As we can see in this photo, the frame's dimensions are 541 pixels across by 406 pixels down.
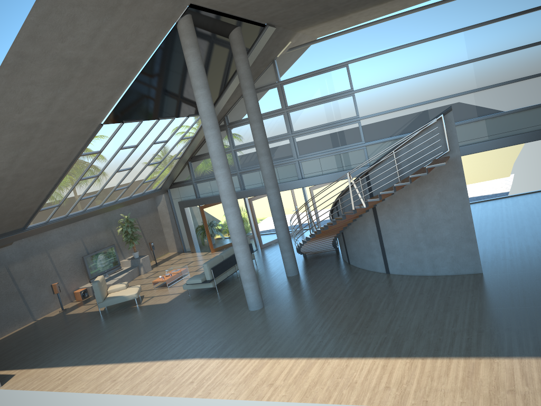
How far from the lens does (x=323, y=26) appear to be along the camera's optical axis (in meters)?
15.7

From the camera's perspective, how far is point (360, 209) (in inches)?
403

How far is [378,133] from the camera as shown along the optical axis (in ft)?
50.8

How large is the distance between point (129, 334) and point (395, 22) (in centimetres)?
1200

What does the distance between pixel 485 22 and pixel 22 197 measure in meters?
14.1

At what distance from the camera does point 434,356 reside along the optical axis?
725 centimetres

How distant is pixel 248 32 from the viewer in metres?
13.1

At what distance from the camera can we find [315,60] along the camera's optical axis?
15.7m

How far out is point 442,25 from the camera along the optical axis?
14375mm

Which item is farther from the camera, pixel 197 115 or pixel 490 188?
pixel 490 188

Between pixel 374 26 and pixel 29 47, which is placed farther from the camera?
pixel 374 26

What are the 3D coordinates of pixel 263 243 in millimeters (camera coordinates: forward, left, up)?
(17743, 250, -1551)

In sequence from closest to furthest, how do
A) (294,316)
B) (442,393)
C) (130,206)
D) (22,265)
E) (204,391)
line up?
(442,393), (204,391), (294,316), (22,265), (130,206)

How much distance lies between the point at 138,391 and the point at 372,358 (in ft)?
13.9

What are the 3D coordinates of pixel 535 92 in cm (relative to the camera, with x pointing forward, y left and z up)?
(1404, -795, 332)

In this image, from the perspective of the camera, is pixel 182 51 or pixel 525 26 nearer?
pixel 182 51

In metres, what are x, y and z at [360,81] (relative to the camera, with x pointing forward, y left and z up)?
(15.35, -2.95, 3.97)

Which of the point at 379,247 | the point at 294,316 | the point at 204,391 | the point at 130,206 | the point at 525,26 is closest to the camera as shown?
the point at 204,391

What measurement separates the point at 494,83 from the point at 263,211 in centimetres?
885

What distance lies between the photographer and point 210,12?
36.0 feet

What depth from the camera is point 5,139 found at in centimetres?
980

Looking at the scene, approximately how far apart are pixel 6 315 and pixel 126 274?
4.09 metres

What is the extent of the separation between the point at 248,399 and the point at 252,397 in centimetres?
7
